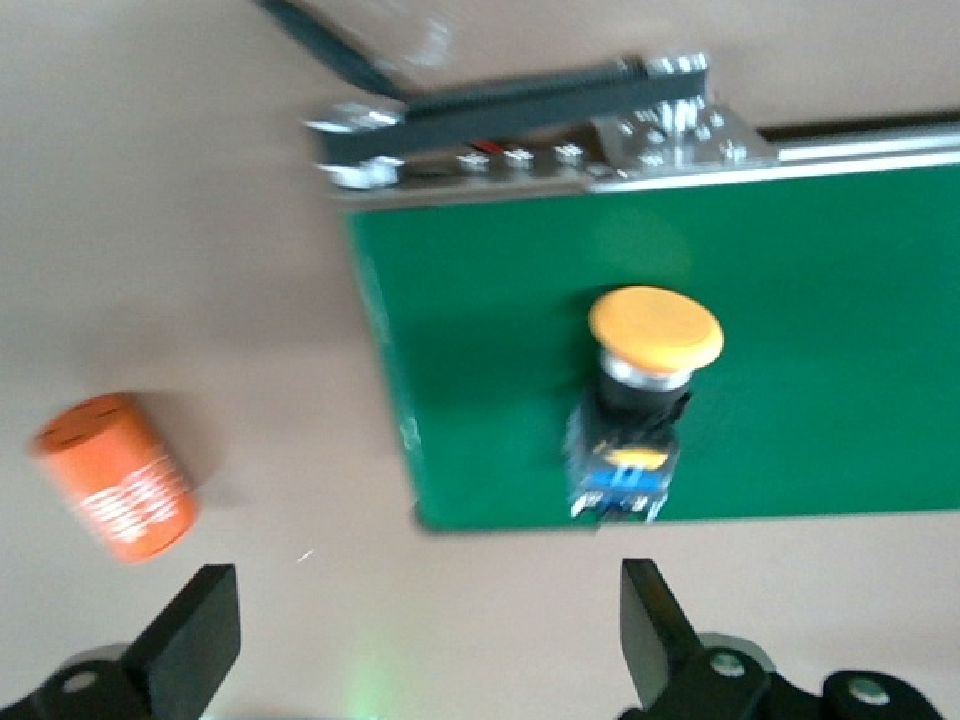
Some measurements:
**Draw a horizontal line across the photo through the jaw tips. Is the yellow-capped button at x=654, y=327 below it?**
No.

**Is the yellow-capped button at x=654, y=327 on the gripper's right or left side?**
That's right.

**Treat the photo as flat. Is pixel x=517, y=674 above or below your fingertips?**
In the photo, pixel x=517, y=674 is below the fingertips.

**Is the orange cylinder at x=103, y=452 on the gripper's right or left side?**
That's left.

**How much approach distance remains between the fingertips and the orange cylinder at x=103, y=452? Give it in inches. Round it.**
Still 6 inches.

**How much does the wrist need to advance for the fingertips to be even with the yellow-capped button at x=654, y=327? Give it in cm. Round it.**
It's 4 centimeters.

